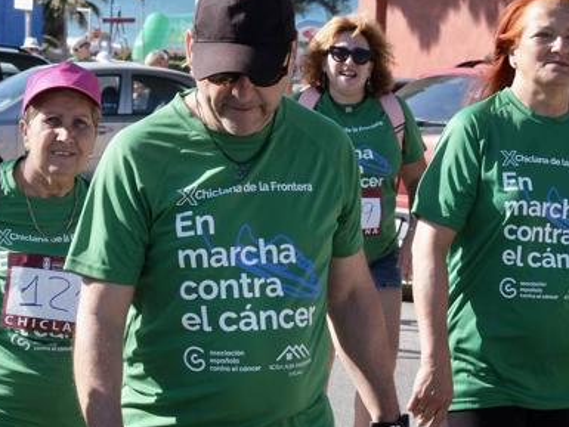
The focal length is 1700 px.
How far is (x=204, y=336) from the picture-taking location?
11.9ft

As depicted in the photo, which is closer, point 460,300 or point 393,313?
point 460,300

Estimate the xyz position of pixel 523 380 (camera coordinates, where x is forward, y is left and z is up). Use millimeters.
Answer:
(4777, -670, -467)

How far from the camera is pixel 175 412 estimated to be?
12.0 ft

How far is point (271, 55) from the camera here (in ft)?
11.9

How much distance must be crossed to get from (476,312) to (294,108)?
1249 mm

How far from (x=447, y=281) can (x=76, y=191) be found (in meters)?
1.08

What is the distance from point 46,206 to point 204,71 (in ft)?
4.05

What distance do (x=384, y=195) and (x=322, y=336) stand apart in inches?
147

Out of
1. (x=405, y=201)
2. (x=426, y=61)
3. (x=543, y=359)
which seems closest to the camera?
(x=543, y=359)

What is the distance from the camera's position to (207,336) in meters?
3.62

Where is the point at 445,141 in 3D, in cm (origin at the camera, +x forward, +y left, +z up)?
(495, -47, 21)

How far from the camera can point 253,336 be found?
363 cm

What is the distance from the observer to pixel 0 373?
4558 mm

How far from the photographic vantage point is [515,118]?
492cm

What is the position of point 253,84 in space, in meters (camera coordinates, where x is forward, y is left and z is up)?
(3.63, 0.07, 0.27)

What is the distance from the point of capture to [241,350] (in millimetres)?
3626

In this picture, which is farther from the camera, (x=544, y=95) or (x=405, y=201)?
(x=405, y=201)

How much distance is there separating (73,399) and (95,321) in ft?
3.27

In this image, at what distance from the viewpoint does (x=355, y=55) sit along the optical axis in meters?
7.60

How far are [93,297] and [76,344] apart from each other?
0.41 ft

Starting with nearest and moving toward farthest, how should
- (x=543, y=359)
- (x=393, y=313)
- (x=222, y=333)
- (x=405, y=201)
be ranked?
(x=222, y=333) < (x=543, y=359) < (x=393, y=313) < (x=405, y=201)

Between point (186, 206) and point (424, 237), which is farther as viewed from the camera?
point (424, 237)
